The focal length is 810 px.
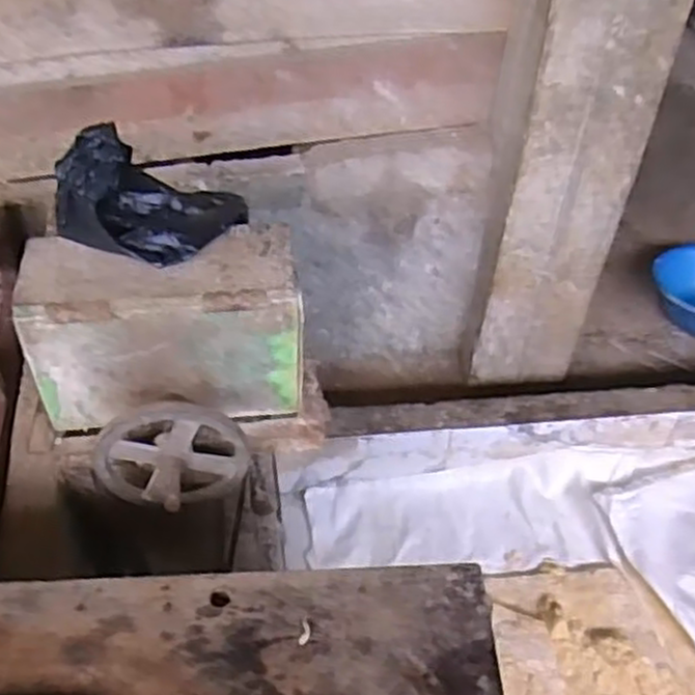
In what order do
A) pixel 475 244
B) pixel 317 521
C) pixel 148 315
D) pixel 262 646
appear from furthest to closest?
1. pixel 475 244
2. pixel 317 521
3. pixel 148 315
4. pixel 262 646

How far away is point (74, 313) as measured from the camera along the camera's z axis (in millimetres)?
955

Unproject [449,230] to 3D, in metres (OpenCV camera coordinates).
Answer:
(0.226, -0.258, 1.894)

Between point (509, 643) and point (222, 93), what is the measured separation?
120.9 cm

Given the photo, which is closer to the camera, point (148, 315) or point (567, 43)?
point (148, 315)

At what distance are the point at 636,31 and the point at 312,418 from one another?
906mm

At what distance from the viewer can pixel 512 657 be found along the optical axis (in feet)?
4.820

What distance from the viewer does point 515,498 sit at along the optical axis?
1802mm

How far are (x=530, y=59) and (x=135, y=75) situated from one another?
0.745 meters

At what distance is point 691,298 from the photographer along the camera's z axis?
2.360 meters

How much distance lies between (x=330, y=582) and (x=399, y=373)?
1.451m

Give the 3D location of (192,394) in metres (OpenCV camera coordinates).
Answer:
(-0.209, 0.064, 1.075)

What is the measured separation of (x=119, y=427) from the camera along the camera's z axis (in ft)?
3.213

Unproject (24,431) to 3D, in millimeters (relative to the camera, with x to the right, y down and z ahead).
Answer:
(-478, 123, 1155)

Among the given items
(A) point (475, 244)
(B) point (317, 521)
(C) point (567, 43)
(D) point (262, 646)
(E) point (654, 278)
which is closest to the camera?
(D) point (262, 646)

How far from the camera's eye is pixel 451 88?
71.15 inches

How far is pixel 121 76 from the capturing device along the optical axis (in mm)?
1606

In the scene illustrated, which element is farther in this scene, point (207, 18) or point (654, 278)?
point (654, 278)

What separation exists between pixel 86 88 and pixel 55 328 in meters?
0.797

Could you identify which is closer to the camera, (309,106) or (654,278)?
(309,106)

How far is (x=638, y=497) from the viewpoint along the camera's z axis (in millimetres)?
1763

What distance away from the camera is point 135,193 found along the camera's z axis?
1.070 m

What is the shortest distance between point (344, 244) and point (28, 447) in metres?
0.982
